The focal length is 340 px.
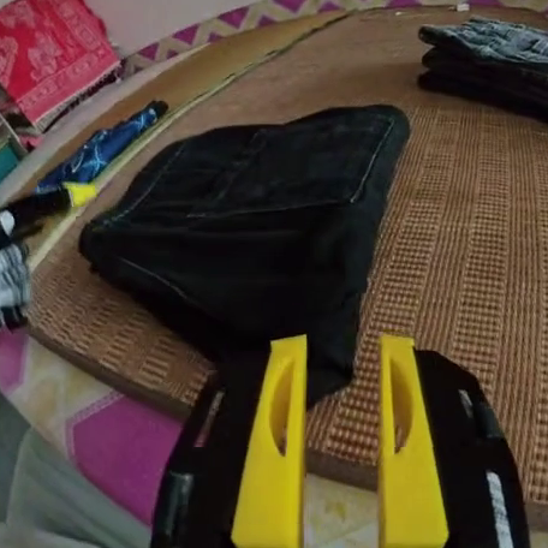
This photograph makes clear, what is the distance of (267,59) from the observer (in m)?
1.16

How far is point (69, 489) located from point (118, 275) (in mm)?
264

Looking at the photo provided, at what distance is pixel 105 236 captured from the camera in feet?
1.49

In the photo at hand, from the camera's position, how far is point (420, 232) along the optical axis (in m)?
0.33

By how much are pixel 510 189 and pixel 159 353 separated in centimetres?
43.2

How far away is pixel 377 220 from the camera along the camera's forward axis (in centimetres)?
32.6

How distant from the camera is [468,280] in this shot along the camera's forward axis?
0.27 meters

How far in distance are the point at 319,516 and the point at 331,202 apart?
0.28m

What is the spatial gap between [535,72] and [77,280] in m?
0.79

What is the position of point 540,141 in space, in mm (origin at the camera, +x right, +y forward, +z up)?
(362, 373, 211)

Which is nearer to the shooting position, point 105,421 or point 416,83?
point 105,421

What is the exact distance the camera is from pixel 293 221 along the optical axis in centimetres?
35.6

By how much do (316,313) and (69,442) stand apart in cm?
32.1

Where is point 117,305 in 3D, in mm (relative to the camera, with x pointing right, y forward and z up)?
(-207, 428, -35)

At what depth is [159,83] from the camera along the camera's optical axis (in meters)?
1.63

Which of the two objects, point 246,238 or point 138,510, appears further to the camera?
point 246,238

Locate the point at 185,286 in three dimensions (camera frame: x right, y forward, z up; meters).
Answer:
(-0.094, 0.358, -0.011)

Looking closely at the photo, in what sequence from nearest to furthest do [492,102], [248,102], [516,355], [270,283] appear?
[516,355] < [270,283] < [492,102] < [248,102]

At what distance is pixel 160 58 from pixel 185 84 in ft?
6.04

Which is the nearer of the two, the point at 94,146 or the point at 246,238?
the point at 246,238

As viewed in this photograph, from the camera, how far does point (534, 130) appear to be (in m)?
0.40

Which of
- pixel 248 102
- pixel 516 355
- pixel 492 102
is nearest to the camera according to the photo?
pixel 516 355

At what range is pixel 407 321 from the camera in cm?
26.5
